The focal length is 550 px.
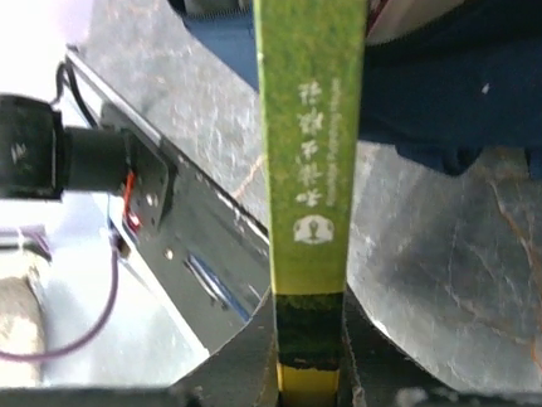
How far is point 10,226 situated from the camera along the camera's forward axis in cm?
84.6

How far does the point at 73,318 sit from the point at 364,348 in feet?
2.331

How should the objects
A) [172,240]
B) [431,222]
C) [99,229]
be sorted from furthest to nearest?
[99,229] > [172,240] > [431,222]

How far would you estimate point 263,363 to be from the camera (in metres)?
0.087

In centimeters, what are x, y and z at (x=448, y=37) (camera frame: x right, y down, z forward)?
(5.0, -4.6, 15.0)

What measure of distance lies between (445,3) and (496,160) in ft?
0.305

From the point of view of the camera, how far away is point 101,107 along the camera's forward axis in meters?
0.644

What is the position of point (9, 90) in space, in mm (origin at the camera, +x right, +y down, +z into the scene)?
(-349, -151, 766)

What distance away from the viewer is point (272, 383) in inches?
3.16

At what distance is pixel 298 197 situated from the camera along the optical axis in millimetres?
69

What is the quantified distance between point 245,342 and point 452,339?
167 mm

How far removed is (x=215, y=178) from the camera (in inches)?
16.56

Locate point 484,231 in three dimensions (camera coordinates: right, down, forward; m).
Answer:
(0.091, 0.012, 0.223)

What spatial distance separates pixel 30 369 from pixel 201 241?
55.5cm

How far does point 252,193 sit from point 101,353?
0.370 m

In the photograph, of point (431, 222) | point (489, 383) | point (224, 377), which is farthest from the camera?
point (431, 222)

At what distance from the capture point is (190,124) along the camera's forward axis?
45.8 cm

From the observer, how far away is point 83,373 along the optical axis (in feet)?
2.289

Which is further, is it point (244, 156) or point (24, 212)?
point (24, 212)

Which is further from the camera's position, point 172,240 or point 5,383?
point 5,383

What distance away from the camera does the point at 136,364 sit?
0.547 meters

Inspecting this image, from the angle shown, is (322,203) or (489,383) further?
(489,383)

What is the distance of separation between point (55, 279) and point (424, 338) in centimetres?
68.0
